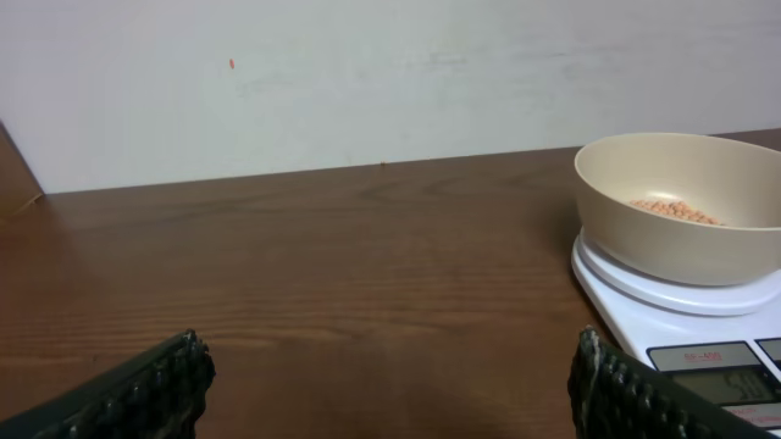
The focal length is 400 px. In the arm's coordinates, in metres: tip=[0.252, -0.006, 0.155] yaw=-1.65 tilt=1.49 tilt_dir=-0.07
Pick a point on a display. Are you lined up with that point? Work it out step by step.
Display: pixel (736, 385)
Spot straight below the gripper: below the image
Error right in the image ≈ 0.194 m
Error up in the image ≈ 0.088 m
Image right, in the arm's axes = (cos(yaw), sin(yaw)) = (cos(-1.65), sin(-1.65)) = (-0.079, -0.997)
Image up, in the arm's axes = (-sin(yaw), cos(yaw)) = (0.997, -0.079)
Move = error right × image right + error up × image up = 0.194 × (-0.079, -0.997) + 0.088 × (0.997, -0.079) = (0.072, -0.200) m
Goal = tip + move = (0.252, -0.006) + (0.072, -0.200) = (0.324, -0.206) m
Distance to move = √(0.072² + (-0.200)²) = 0.213 m
Lined up (within 0.02 m)? 0.213 ≥ 0.02, so no
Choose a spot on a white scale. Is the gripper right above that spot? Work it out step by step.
White scale: pixel (701, 331)
Spot straight below the gripper: below the image
Error right in the image ≈ 0.198 m
Error up in the image ≈ 0.128 m
Image right, in the arm's axes = (cos(yaw), sin(yaw)) = (cos(-1.65), sin(-1.65)) = (-0.079, -0.997)
Image up, in the arm's axes = (-sin(yaw), cos(yaw)) = (0.997, -0.079)
Move = error right × image right + error up × image up = 0.198 × (-0.079, -0.997) + 0.128 × (0.997, -0.079) = (0.112, -0.208) m
Goal = tip + move = (0.252, -0.006) + (0.112, -0.208) = (0.364, -0.214) m
Distance to move = √(0.112² + (-0.208)²) = 0.236 m
Lined up (within 0.02 m)? 0.236 ≥ 0.02, so no
